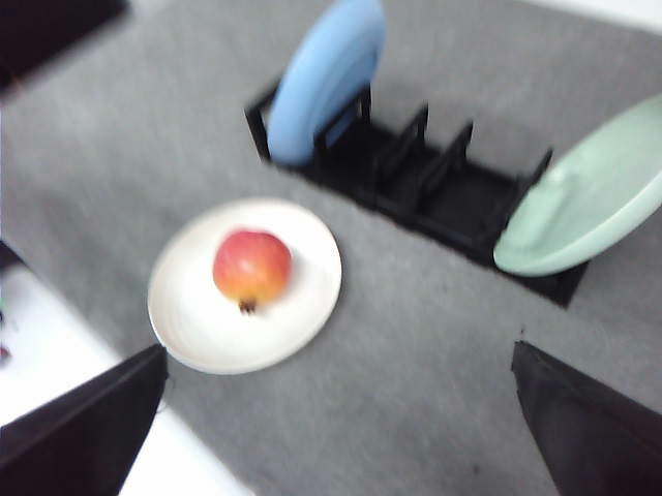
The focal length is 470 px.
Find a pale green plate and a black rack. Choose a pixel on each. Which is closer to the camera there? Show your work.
Pale green plate: at (603, 188), depth ≈ 45.1 cm
Black rack: at (447, 196), depth ≈ 53.5 cm
Comparison: 45.1 < 53.5
Closer to the camera: pale green plate
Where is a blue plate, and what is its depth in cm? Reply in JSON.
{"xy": [334, 62], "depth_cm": 44.8}
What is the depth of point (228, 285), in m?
0.452
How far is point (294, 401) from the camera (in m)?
0.429
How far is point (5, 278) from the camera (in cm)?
56.4
